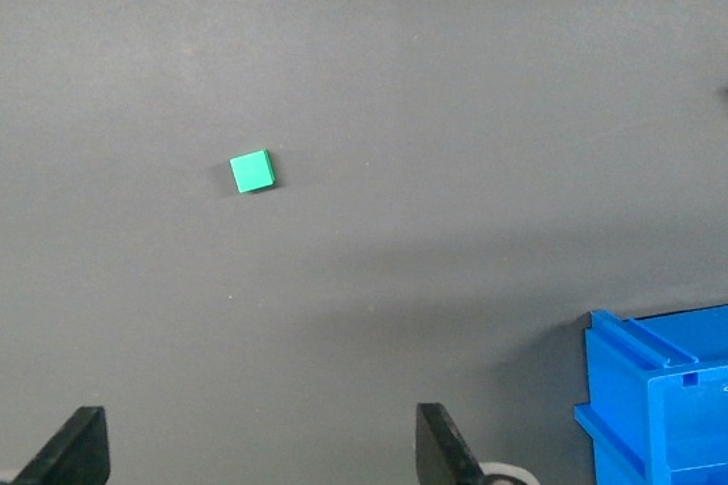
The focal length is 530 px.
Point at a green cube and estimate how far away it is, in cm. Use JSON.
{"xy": [252, 169], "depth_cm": 53.4}
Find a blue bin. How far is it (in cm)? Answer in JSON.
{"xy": [653, 417], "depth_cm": 46.6}
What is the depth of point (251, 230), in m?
0.583
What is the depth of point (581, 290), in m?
0.592
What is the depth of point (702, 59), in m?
0.534
